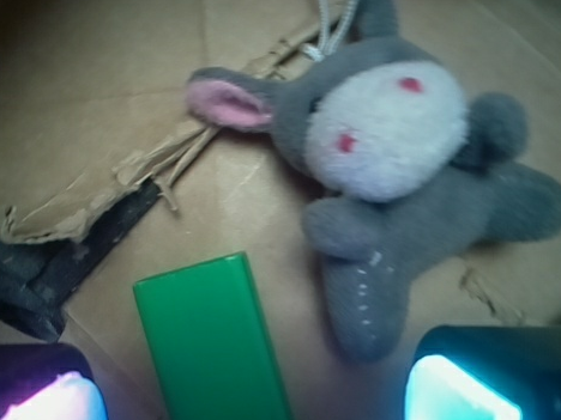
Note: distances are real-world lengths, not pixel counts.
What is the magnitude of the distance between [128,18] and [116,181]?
2.11 inches

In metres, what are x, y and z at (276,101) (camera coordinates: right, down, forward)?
(-0.001, -0.026, 0.096)

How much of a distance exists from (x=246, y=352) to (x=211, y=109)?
0.06 m

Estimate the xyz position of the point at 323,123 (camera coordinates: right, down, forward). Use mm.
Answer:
(8, -17, 80)

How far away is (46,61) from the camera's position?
0.12m

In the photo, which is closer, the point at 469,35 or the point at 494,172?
the point at 494,172

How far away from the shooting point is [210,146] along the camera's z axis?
0.376 feet

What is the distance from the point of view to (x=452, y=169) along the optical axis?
85 millimetres

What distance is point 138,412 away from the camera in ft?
0.35

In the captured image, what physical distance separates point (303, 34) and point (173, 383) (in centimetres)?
10.3

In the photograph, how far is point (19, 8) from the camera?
4.64 inches

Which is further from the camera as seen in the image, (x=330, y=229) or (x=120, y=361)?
(x=120, y=361)

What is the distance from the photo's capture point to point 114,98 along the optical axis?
11.5cm

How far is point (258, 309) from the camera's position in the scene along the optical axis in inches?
3.93

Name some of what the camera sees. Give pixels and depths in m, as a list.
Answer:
- green block [215, 379]: 0.095 m
- grey plush toy [394, 163]: 0.074 m

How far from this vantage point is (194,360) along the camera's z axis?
9.5 centimetres

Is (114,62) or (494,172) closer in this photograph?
(494,172)

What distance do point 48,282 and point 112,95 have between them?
5.9cm
